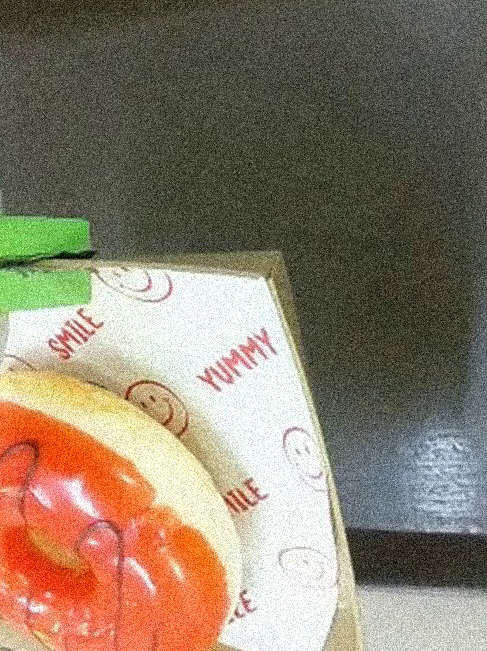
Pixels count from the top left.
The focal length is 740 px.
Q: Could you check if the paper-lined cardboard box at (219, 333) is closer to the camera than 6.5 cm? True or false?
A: False.
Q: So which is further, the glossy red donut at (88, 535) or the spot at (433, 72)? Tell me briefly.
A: The spot at (433, 72) is farther.
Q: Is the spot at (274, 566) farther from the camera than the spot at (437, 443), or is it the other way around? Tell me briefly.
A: It's the spot at (437, 443).
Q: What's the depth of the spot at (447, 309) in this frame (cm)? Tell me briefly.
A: Around 30.2 cm.
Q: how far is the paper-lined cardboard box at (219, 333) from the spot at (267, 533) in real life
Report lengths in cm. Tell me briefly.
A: It's about 5.1 cm.
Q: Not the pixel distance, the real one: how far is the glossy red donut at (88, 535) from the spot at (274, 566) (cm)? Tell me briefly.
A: Close to 4.4 cm.
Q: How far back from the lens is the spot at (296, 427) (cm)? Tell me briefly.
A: The camera is 15.2 cm from the spot at (296, 427).
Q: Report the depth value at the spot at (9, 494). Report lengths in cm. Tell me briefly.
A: Estimated at 16.5 cm.
